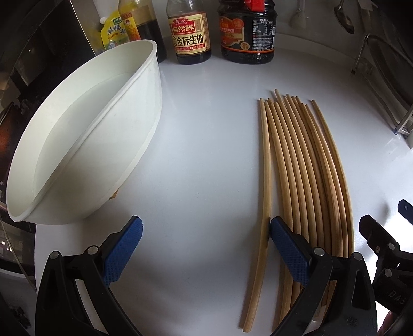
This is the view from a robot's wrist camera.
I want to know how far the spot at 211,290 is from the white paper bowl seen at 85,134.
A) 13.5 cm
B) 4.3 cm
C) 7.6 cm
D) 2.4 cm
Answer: A
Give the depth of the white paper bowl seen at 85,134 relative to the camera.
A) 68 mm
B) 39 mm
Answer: A
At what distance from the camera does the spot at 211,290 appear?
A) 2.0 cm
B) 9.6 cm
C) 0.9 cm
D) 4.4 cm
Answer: B
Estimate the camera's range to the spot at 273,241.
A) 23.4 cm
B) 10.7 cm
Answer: B
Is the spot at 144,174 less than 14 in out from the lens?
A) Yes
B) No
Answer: A
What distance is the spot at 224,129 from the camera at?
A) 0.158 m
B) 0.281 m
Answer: A
